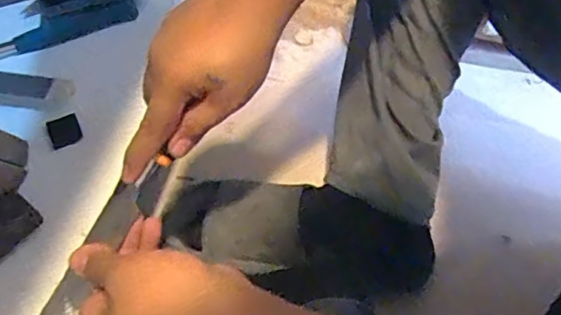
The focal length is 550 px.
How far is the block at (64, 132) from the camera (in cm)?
50.2
